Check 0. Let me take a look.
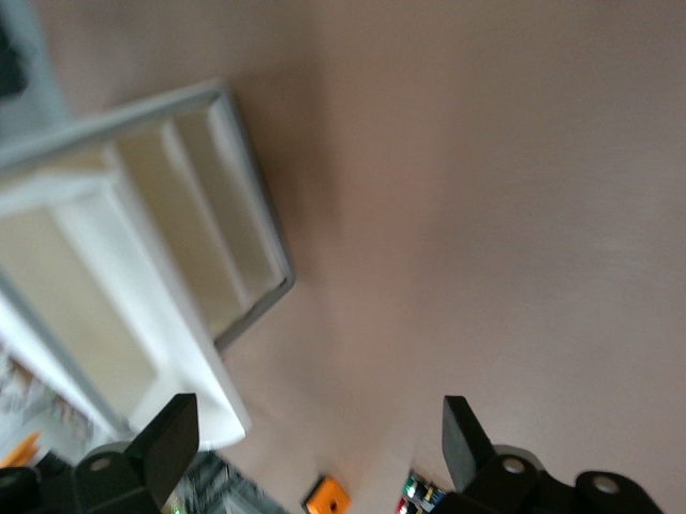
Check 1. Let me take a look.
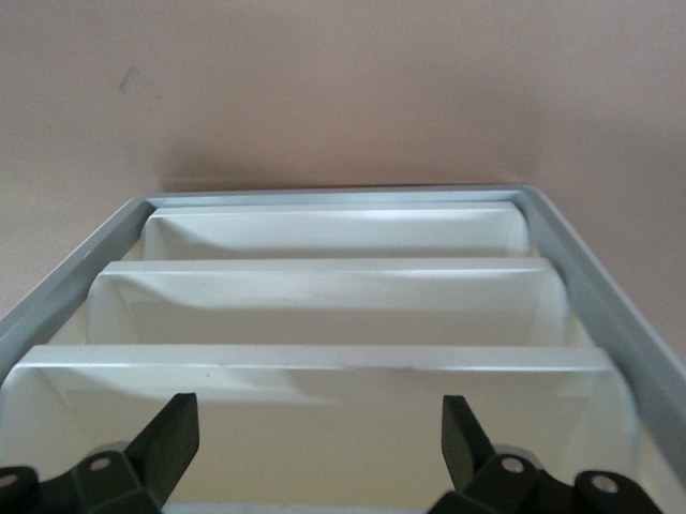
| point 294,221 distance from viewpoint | 0.29 metres |
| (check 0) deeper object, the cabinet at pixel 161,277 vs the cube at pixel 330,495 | the cube |
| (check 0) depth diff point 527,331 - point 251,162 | -0.10 metres |
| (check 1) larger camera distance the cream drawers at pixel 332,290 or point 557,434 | the cream drawers at pixel 332,290 |
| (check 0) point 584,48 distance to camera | 0.27 metres |
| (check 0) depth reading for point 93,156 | 0.38 metres |
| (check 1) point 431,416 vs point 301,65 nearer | point 431,416 |
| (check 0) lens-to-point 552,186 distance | 0.33 metres |
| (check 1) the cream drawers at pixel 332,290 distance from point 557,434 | 0.13 metres |
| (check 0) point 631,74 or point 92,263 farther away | point 92,263 |
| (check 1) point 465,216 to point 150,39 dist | 0.23 metres |
